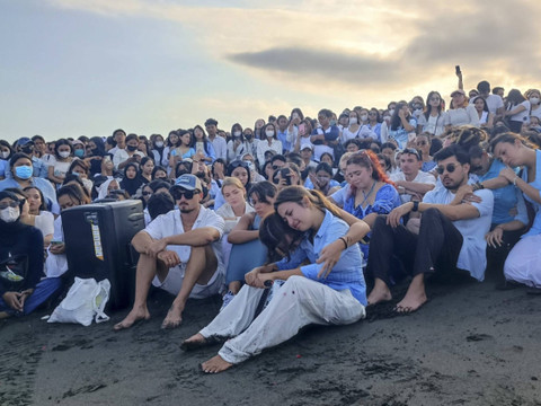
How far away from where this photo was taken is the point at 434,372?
283 centimetres

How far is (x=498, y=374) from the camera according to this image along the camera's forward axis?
2.69 m

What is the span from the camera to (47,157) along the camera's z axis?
9.37 metres

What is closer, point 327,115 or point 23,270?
point 23,270

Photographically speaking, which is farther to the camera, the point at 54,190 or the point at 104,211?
the point at 54,190

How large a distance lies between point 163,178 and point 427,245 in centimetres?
497

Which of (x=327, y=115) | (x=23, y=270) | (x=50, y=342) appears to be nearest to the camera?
(x=50, y=342)

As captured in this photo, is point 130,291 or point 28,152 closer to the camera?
point 130,291

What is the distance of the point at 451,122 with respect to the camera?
877 cm

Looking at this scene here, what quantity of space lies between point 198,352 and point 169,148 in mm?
8067

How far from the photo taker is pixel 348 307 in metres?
3.61

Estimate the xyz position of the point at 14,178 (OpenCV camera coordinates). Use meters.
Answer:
(-3.56, -0.34, 7.13)

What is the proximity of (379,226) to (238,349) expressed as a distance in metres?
1.73

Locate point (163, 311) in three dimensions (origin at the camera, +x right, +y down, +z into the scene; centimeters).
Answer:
(-103, 106, 488)

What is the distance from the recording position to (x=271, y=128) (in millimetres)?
11133

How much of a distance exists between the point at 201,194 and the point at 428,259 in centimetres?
229

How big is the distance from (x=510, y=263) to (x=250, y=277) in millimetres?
2244

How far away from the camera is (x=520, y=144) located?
4242 millimetres

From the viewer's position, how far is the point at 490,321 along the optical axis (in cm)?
352

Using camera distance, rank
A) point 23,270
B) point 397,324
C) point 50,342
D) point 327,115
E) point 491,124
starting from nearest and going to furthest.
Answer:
point 397,324 → point 50,342 → point 23,270 → point 491,124 → point 327,115

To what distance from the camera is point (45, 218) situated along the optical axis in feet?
19.0

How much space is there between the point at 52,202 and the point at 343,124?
6849 mm

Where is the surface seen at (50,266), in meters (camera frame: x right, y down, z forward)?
(-2.29, 0.66, 5.32)
